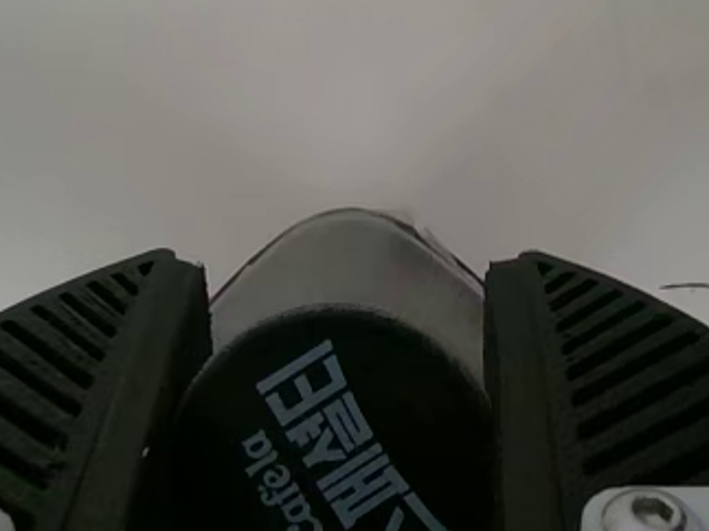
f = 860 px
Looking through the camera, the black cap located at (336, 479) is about 10.2 centimeters away.
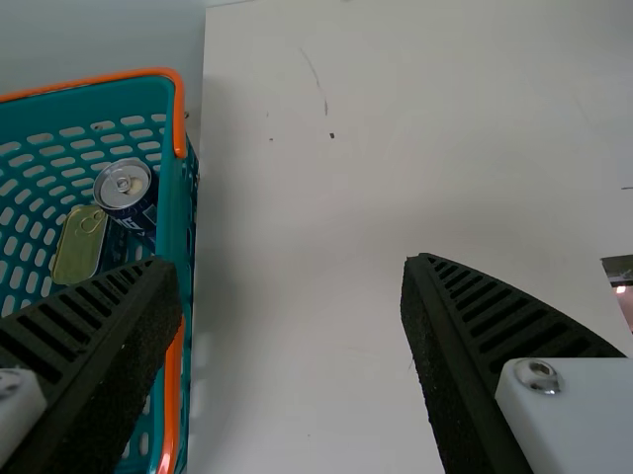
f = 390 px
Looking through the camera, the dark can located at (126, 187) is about 34.8 centimeters away.
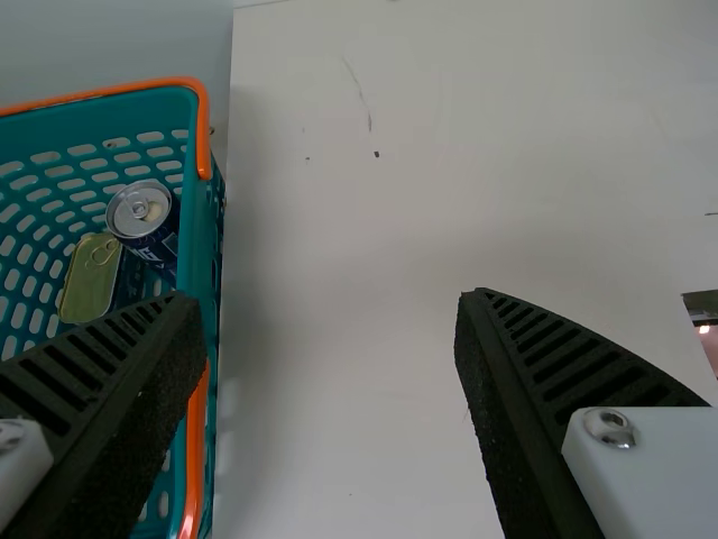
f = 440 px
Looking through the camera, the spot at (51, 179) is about 43.1 centimeters away.
